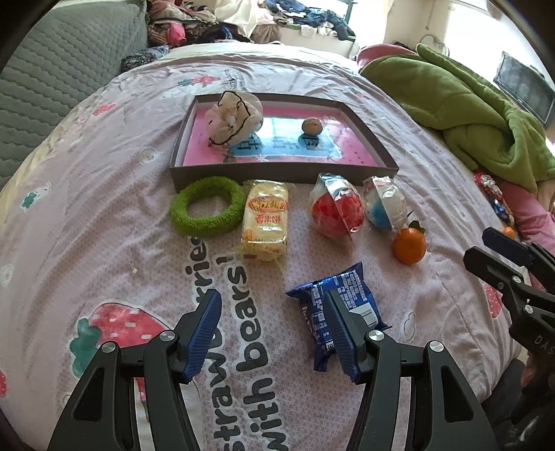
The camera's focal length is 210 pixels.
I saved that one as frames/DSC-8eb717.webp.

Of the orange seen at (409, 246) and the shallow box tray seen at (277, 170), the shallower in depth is the orange.
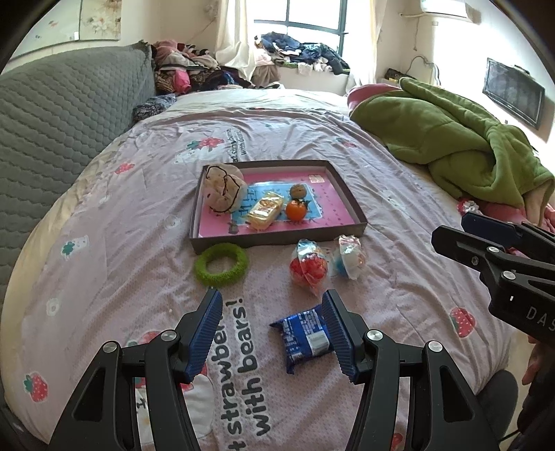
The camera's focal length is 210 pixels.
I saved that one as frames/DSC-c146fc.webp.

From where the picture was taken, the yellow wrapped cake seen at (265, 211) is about 350 mm away.
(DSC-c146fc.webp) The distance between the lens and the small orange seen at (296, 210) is 358 mm.
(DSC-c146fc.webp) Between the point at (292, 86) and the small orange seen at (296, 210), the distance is 2389 mm.
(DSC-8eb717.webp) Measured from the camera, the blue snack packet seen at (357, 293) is 148 mm away.
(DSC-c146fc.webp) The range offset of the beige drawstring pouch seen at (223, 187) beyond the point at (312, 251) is 112 mm.
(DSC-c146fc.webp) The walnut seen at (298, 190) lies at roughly 397 mm from the camera.
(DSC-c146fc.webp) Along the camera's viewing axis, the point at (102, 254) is 287 mm out.
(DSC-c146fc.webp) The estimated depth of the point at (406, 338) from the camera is 227 mm.
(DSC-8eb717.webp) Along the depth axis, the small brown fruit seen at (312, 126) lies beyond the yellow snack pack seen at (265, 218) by 120 mm.
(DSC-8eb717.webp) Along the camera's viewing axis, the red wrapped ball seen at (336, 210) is 164 mm out.
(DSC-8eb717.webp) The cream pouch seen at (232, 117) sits 234 mm from the camera.
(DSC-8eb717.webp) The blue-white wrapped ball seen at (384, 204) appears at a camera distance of 191 mm.
